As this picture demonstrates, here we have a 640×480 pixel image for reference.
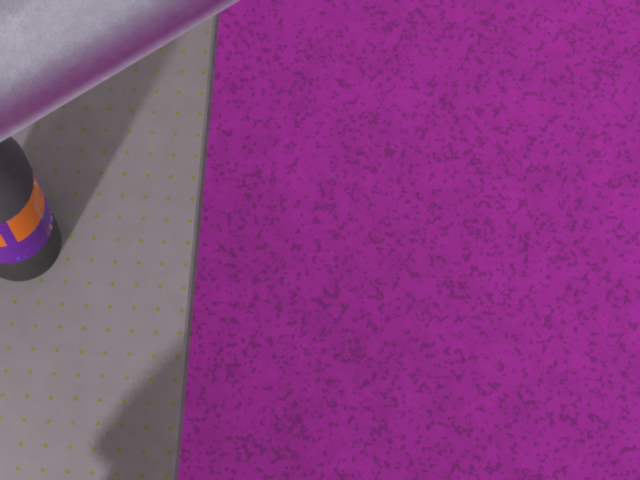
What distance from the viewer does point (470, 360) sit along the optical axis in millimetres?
1927

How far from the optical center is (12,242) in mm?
1046

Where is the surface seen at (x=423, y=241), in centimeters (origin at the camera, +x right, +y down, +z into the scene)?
(13.4, 0.2, 198.2)

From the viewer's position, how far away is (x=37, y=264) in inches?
43.32

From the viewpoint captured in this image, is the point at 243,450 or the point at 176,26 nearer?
the point at 176,26

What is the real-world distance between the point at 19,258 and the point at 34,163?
0.337 ft

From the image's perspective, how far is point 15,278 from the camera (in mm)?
1113

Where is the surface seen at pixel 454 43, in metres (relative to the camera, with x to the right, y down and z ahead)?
(0.182, -0.266, 2.079)

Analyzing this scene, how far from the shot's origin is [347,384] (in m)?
1.918

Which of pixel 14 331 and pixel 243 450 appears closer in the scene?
pixel 14 331

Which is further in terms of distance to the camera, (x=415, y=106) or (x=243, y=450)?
(x=415, y=106)

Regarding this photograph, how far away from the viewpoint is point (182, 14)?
0.416 meters

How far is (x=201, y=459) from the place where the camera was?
6.188 ft

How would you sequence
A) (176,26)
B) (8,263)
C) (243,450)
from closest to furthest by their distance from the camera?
1. (176,26)
2. (8,263)
3. (243,450)

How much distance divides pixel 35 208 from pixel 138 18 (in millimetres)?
647

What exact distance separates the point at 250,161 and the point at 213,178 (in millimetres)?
54

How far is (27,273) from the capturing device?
110.6 centimetres

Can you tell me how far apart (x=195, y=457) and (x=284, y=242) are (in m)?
0.301

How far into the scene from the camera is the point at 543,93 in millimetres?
2053

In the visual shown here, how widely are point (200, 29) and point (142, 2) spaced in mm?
792

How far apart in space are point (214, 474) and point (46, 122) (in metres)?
0.814

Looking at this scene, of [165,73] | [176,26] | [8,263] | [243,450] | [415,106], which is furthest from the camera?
[415,106]

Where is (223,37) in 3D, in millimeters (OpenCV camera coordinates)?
(-131, -275, 2084)
